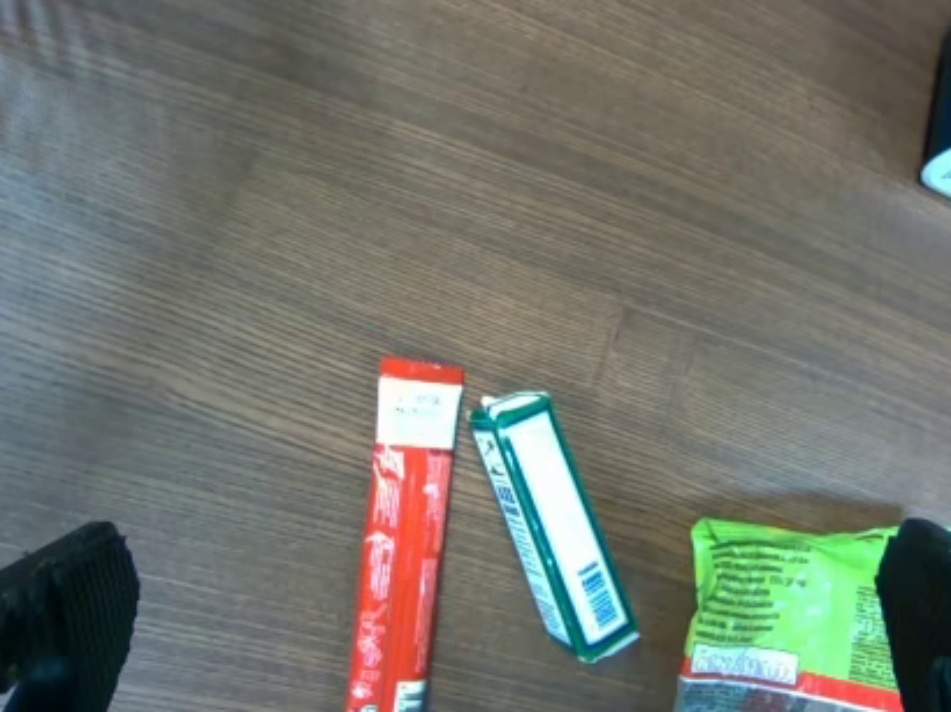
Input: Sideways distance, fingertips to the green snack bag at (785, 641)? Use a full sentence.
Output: The TCP must translate sideways to align with the green snack bag at (785, 641), by 0.112 m right.
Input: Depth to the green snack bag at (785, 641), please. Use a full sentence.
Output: The distance from the camera to the green snack bag at (785, 641) is 0.305 m.
